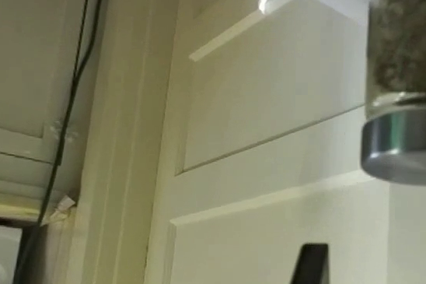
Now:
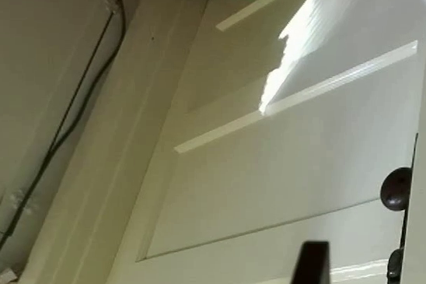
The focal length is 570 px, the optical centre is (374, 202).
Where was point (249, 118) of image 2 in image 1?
[251, 18]
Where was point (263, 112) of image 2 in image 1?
[263, 10]
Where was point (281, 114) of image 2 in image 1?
[280, 12]
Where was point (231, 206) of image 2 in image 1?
[248, 115]
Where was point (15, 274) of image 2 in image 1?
[73, 200]
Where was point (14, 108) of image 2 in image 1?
[30, 40]
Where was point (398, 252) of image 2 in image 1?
hidden
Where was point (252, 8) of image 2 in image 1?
out of view
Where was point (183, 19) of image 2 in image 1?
out of view
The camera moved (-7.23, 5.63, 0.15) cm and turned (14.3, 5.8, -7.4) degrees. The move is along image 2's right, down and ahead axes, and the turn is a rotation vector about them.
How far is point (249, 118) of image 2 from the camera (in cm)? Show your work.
In image 1: (251, 18)
Lens distortion: small
With the camera's turn undone = (251, 18) rotated by (-14.3, -5.8, 7.4) degrees = (212, 146)
Parallax in x = 212 − 249 = -37 px
Pixels from centre = 212 − 374 = -162 px
Depth = (focal length × move right − pixels from centre × move ahead) / parallax = (570 × (-7.23) − (-162) × 0.15) / (-37) = (-4121.1 − (-24.3)) / (-37) = -4096.8 / (-37) = 110.7 cm
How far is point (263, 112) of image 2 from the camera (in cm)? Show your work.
In image 1: (263, 10)
Lens distortion: small
With the camera's turn undone = (263, 10) rotated by (-14.3, -5.8, 7.4) degrees = (225, 140)
Parallax in x = 225 − 263 = -38 px
Pixels from centre = 225 − 374 = -149 px
Depth = (focal length × move right − pixels from centre × move ahead) / parallax = (570 × (-7.23) − (-149) × 0.15) / (-38) = (-4121.1 − (-22.35)) / (-38) = -4098.75 / (-38) = 107.9 cm
